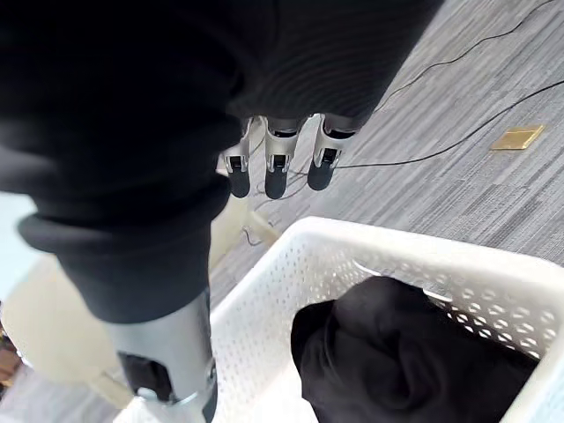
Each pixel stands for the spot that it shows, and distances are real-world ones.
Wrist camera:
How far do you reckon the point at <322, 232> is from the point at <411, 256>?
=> 91 millimetres
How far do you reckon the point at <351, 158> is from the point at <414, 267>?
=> 1310 millimetres
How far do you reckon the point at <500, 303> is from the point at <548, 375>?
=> 47 millimetres
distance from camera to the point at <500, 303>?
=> 166 millimetres
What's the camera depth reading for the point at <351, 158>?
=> 1425 millimetres
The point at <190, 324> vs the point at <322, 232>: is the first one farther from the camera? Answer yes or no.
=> no
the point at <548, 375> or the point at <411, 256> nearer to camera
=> the point at <548, 375>
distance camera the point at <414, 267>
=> 205 millimetres
